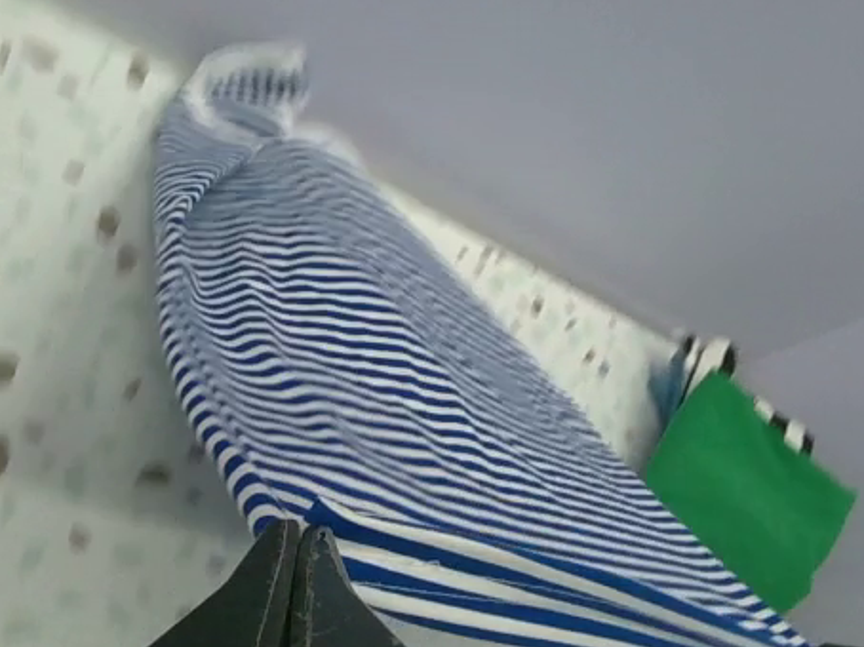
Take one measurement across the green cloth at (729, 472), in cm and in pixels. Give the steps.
Real size ≈ 18.2 cm
Edges: (673, 419), (822, 560)
Apparent size = sqrt((822 - 673)^2 + (560 - 419)^2) = 205 px
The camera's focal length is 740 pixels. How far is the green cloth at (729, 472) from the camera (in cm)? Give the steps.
Depth = focal length * real size / apparent size = 740 * 18.2 / 205 = 65.7 cm
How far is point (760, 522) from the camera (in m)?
0.636
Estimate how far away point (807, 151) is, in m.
0.585
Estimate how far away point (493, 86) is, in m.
0.530
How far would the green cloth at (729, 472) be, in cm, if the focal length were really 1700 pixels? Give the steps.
Depth = focal length * real size / apparent size = 1700 * 18.2 / 205 = 150.9 cm
